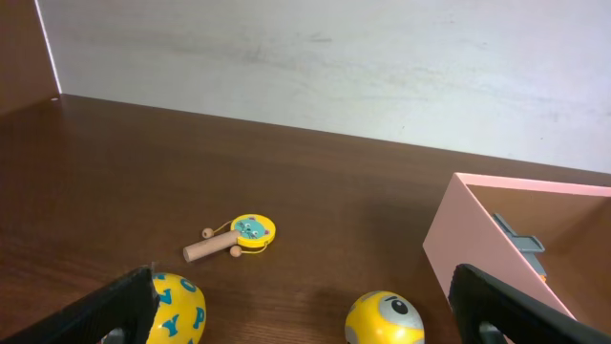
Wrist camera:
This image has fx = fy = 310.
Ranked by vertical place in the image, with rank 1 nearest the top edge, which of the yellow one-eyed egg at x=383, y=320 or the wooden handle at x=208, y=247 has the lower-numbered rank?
The wooden handle

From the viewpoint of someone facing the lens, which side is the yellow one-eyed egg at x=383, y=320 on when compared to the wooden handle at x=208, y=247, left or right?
Left

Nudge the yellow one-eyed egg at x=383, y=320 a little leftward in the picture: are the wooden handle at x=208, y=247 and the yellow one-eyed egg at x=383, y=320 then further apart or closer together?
Closer together

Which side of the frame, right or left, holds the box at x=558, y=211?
Right

